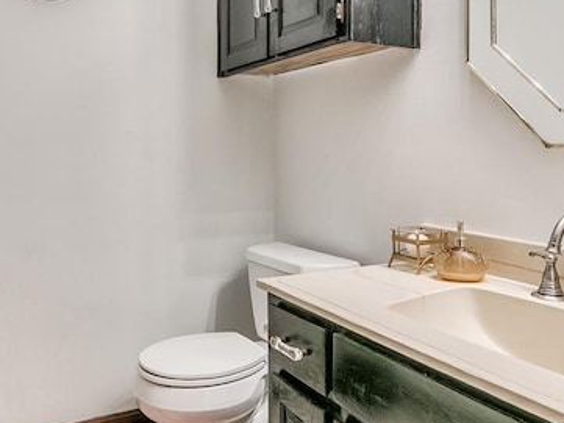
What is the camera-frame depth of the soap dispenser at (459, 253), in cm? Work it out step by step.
Edges: (460, 221), (460, 282)
Actual size across the line of sight ~ 15.0 cm
Size in the image = 282 - 221 = 61 px
Focal length ~ 550 px
Depth = focal length * actual size / size in the image = 550 * 15.0 / 61 = 135.2 cm
